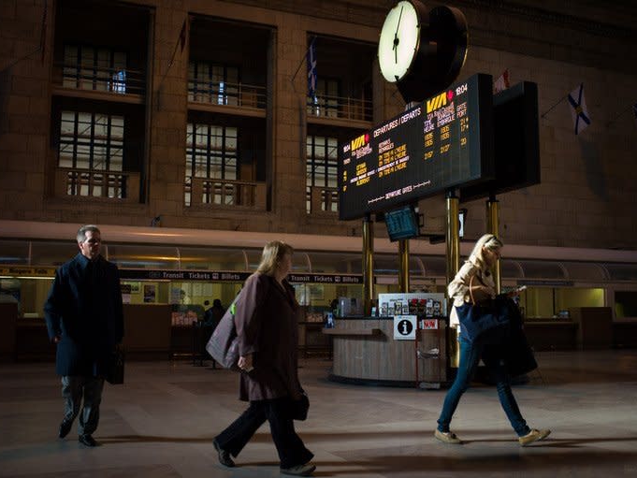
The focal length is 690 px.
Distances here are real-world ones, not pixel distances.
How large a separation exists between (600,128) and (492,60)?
6.02m

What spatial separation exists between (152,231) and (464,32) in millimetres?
11816

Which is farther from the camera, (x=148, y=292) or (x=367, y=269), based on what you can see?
(x=148, y=292)

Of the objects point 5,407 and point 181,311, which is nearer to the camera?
point 5,407

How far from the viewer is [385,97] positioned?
26360 mm

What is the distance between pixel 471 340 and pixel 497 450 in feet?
3.30

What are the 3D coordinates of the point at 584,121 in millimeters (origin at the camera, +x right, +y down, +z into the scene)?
(9566, -4244, 24597)

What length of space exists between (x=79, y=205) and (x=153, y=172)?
2.55 meters

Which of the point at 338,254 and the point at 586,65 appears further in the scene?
the point at 586,65

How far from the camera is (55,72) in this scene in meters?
25.3

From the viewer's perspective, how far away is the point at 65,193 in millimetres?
22794

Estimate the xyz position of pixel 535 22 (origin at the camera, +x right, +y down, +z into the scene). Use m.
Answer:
(9.31, -9.27, 29.35)

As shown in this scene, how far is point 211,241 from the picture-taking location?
2135cm

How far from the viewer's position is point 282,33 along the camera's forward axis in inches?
990

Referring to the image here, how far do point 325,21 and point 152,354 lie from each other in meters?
14.0

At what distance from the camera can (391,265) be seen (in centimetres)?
2308

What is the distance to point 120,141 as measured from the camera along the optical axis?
25.7m

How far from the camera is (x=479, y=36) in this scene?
2814cm

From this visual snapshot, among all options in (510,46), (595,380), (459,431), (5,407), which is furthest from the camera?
(510,46)

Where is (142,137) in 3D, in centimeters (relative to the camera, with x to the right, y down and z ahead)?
(-653, -375, 2568)

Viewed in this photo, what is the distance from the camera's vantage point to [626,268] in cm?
2636

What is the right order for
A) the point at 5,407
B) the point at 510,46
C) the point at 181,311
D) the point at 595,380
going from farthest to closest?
1. the point at 510,46
2. the point at 181,311
3. the point at 595,380
4. the point at 5,407

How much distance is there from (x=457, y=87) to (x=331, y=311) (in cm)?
1180
